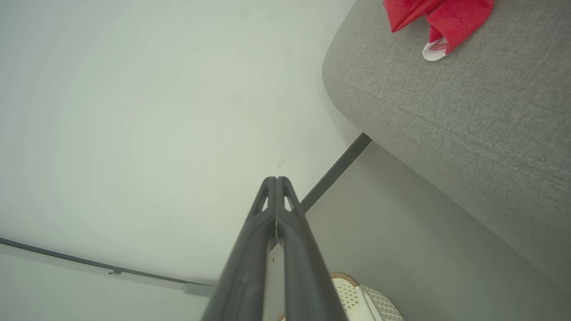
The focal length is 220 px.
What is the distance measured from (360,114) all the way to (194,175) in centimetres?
49.7

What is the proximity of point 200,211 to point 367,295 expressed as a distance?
559mm

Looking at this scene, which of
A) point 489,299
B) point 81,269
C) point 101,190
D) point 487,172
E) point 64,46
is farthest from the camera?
point 81,269

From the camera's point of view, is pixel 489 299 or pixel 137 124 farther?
pixel 137 124

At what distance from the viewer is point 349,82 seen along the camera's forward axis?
0.336 metres

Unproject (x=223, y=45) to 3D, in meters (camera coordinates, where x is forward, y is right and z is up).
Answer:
(0.471, -0.133, 0.288)

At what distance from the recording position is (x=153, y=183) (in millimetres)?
638

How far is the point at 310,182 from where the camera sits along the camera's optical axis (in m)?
0.739

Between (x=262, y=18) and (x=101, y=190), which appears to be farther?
(x=101, y=190)

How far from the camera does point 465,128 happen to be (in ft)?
0.565

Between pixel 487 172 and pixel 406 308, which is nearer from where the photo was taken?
pixel 487 172

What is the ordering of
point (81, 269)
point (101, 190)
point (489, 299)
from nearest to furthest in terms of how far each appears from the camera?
point (489, 299) < point (101, 190) < point (81, 269)

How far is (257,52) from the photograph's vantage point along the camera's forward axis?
0.490m

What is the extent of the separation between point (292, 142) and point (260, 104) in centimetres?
14.5

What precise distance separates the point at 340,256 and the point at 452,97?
21.50 inches

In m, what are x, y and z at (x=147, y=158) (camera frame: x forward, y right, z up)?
(0.589, -0.374, 0.052)

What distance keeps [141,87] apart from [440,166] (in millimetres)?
588

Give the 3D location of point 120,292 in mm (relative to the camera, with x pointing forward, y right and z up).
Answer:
(745, -580, -406)

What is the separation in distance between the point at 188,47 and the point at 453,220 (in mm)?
665

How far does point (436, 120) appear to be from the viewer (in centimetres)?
19.8

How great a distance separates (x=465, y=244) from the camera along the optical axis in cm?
40.6

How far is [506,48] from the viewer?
0.480 ft

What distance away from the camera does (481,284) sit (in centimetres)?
36.3
